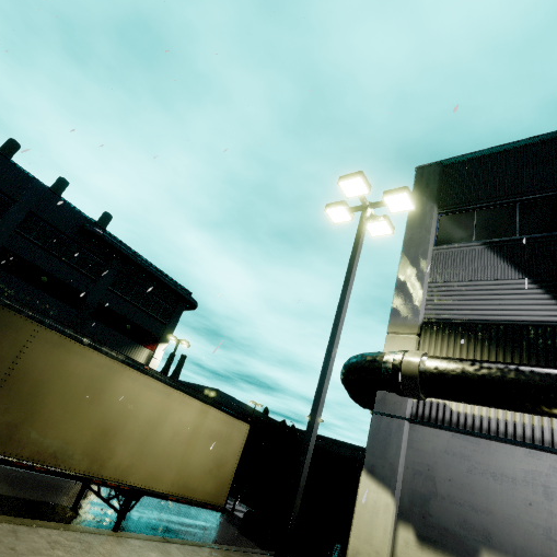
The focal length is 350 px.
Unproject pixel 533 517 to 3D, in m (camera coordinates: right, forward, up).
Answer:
(5.21, 7.71, -4.91)

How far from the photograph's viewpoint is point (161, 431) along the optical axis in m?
9.36

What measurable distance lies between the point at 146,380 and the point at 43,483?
6.03 m

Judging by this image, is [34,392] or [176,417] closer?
[34,392]

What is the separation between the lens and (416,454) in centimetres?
942

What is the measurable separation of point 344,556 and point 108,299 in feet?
80.0

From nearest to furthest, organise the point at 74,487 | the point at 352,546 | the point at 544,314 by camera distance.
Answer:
the point at 352,546 < the point at 544,314 < the point at 74,487

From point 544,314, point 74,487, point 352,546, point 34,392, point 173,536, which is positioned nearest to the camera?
point 34,392

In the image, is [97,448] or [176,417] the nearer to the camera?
[97,448]

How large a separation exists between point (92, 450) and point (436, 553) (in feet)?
26.6

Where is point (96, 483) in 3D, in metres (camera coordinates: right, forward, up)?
(-4.26, 7.94, -4.78)

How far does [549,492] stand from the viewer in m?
7.78

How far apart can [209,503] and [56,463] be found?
5034 millimetres

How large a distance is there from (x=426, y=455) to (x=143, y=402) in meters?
7.39

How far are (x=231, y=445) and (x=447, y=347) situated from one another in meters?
7.28

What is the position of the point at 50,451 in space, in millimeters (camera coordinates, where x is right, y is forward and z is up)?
(-4919, 7243, -3729)

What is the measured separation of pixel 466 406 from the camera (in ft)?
30.9

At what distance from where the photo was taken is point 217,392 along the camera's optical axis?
62428mm

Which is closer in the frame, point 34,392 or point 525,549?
point 34,392

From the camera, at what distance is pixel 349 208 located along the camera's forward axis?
1052 cm

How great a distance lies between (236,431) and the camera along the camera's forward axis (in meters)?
11.6

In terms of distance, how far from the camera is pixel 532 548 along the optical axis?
747cm

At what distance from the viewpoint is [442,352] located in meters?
10.5
